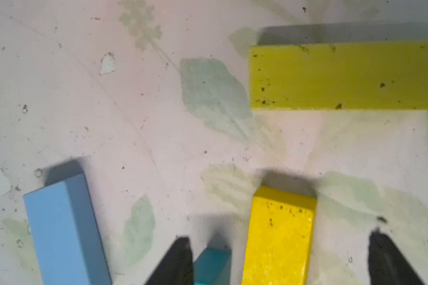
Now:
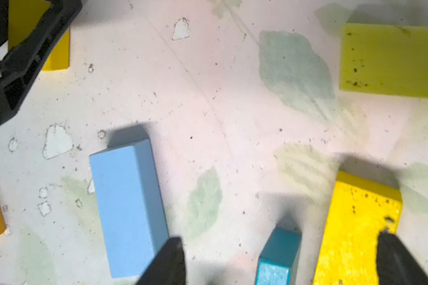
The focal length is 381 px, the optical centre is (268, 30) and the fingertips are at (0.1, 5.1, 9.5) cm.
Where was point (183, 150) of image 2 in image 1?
[116, 181]
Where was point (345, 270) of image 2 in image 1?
[267, 281]
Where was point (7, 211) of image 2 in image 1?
out of view
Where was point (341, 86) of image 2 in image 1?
[252, 105]
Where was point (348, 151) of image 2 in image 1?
[268, 166]
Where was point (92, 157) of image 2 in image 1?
[26, 196]
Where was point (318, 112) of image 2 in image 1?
[238, 131]
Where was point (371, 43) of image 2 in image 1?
[275, 63]
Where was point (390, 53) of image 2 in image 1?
[293, 71]
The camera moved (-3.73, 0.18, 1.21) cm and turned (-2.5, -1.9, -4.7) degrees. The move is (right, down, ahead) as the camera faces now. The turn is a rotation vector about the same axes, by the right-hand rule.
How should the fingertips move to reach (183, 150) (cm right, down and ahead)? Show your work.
In image 1: (116, 181)
Lens distortion: small
Without the rotation = (116, 181) rotated by (2.5, 1.9, 4.7) degrees = (122, 148)
Shift in x = 122 − 183 = -61 px
Pixels from centre = 122 − 268 = -146 px
Depth = (focal length × move right − pixels from centre × move ahead) ÷ shift = (381 × (-3.73) − (-146) × 1.21) ÷ (-61) = (-1421.13 − (-176.66)) ÷ (-61) = -1244.47 ÷ (-61) = 20.4 cm
Right of the camera ≈ -4.5 cm
Down from the camera ≈ 6.0 cm
Offset = (right, down, depth) − fingertips = (-4.5, 6.0, 20.4) − (0.1, 5.1, 9.5) = (-4.6, 0.9, 10.9) cm
Is that point where the fingertips would close? no
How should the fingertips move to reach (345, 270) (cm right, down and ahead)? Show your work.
In image 1: (267, 281)
Lens distortion: small
Without the rotation = (267, 281) rotated by (2.5, 1.9, 4.7) degrees = (260, 257)
Shift in x = 260 − 345 = -85 px
Pixels from centre = 260 − 268 = -8 px
Depth = (focal length × move right − pixels from centre × move ahead) ÷ shift = (381 × (-3.73) − (-8) × 1.21) ÷ (-85) = (-1421.13 − (-9.68)) ÷ (-85) = -1411.45 ÷ (-85) = 16.6 cm
Right of the camera ≈ 3.4 cm
Down from the camera ≈ 9.7 cm
Offset = (right, down, depth) − fingertips = (3.4, 9.7, 16.6) − (0.1, 5.1, 9.5) = (3.3, 4.6, 7.1) cm
Is that point where the fingertips would close? no
